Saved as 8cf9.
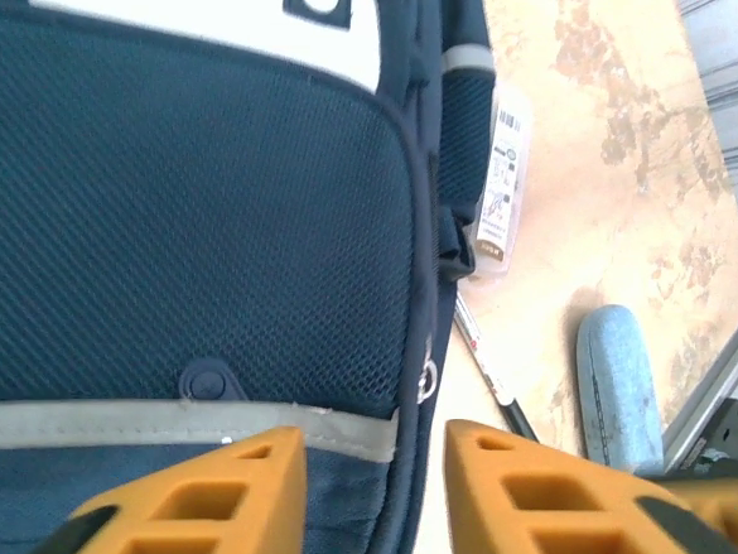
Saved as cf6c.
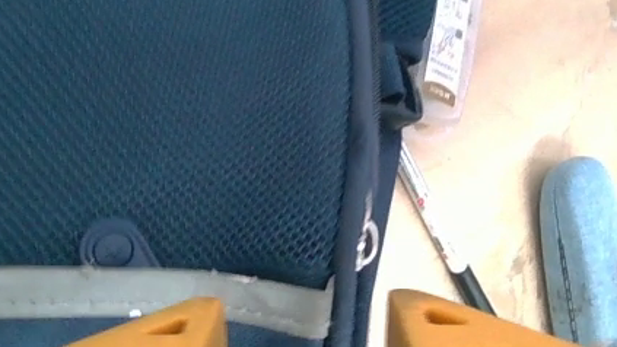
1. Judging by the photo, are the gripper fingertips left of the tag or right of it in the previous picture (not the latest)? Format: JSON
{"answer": "left"}
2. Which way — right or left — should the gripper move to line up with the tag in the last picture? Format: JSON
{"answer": "right"}
